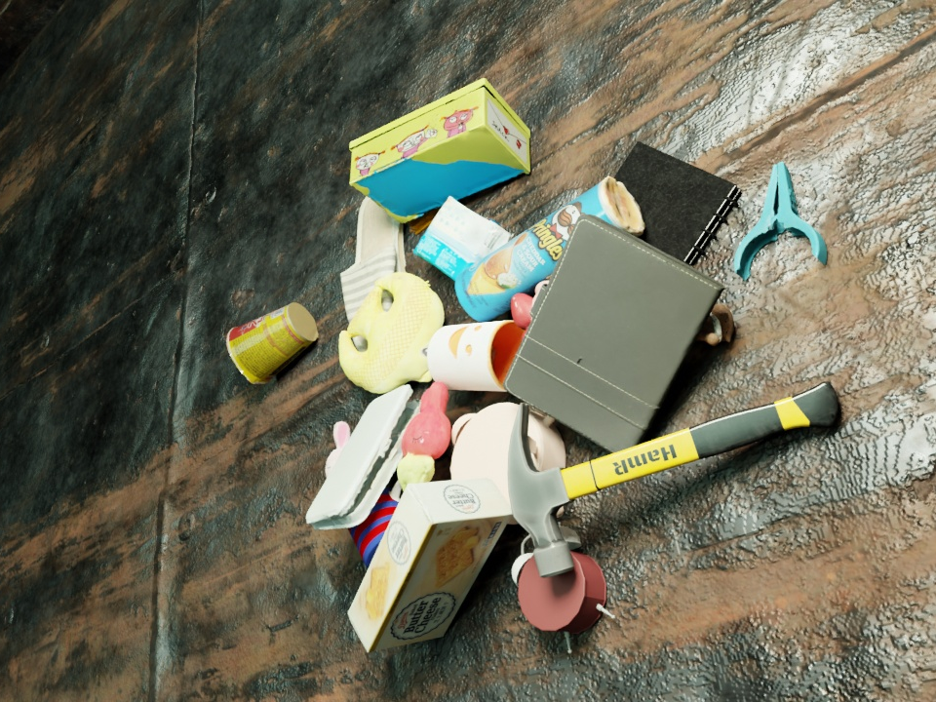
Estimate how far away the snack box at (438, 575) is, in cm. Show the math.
Edges: (470, 479), (372, 651)
Real span ≈ 21.3 cm
Span in the image = √((470 − 372)² + (651 − 479)²) = 198 px
Focal length ≈ 890 px
Depth = focal length × real span / span in the image = 890 × 21.3 / 198 = 95.7 cm
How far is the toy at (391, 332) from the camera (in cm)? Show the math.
Edges: (390, 273), (390, 391)
Real span ≈ 15.6 cm
Span in the image = 391 − 273 = 118 px
Depth = focal length × real span / span in the image = 890 × 15.6 / 118 = 117.7 cm
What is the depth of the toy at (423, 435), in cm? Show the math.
Edges: (448, 389), (399, 485)
Real span ≈ 12.8 cm
Span in the image = √((448 − 399)² + (485 − 389)²) = 108 px
Depth = focal length × real span / span in the image = 890 × 12.8 / 108 = 105.5 cm
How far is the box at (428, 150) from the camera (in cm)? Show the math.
Edges: (360, 192), (518, 116)
Real span ≈ 23.4 cm
Span in the image = √((518 − 360)² + (192 − 116)²) = 175 px
Depth = focal length × real span / span in the image = 890 × 23.4 / 175 = 119.0 cm
